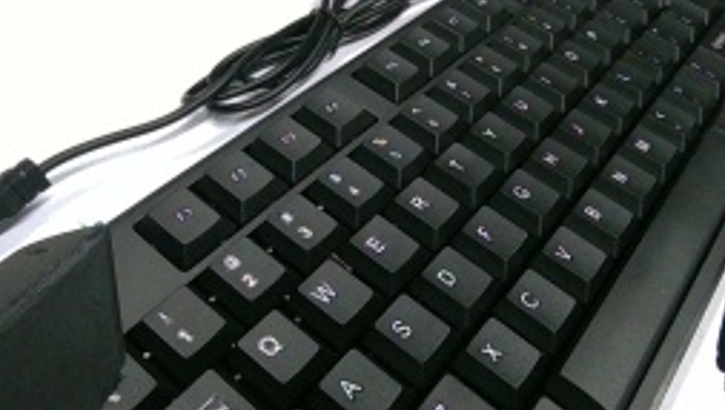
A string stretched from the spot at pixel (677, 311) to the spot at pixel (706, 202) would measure 0.042 m.
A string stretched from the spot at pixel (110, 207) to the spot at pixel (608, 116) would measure 0.158 m.
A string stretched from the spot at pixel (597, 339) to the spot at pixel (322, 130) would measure 0.093 m.
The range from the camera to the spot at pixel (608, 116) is 0.202 m.
